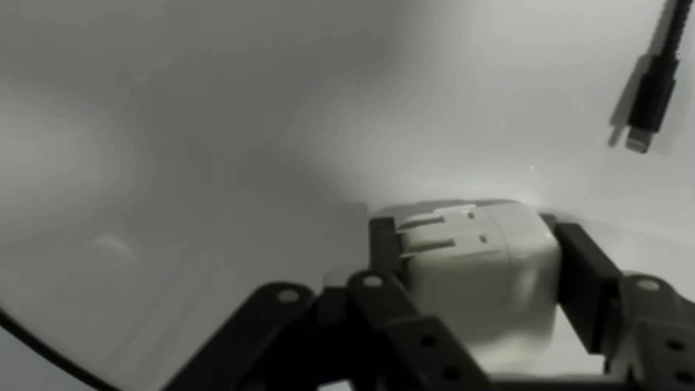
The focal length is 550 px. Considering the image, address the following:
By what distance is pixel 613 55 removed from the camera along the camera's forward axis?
0.145 meters

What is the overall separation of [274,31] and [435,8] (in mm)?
47

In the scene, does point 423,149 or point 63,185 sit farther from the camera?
point 63,185

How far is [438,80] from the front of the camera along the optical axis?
6.23 inches

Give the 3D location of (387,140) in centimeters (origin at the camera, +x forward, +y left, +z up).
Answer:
(17.1, -1.2, 1.7)

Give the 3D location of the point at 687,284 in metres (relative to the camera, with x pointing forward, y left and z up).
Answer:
(0.176, -0.113, -0.030)

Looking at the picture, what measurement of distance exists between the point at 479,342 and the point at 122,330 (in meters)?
0.154

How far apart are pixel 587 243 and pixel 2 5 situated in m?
0.184

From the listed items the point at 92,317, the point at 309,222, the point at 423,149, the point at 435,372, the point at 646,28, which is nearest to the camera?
the point at 435,372

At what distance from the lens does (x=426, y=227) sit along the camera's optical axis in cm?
16.0

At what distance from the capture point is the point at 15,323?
0.799ft

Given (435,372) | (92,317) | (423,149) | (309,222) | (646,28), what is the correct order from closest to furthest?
(435,372) < (646,28) < (423,149) < (309,222) < (92,317)

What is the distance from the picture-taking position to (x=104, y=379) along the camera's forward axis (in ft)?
0.833

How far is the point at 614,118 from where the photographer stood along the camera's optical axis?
154mm

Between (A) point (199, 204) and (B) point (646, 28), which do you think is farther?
(A) point (199, 204)

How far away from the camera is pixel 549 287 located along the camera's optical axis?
15.0 centimetres

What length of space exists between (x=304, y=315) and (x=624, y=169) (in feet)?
0.357

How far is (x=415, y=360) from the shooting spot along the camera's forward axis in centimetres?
9.0

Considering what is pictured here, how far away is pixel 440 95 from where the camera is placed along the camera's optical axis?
16.0cm

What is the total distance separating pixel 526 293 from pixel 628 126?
0.056 m

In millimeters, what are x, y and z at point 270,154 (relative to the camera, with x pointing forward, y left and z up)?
(181, 25, 13)
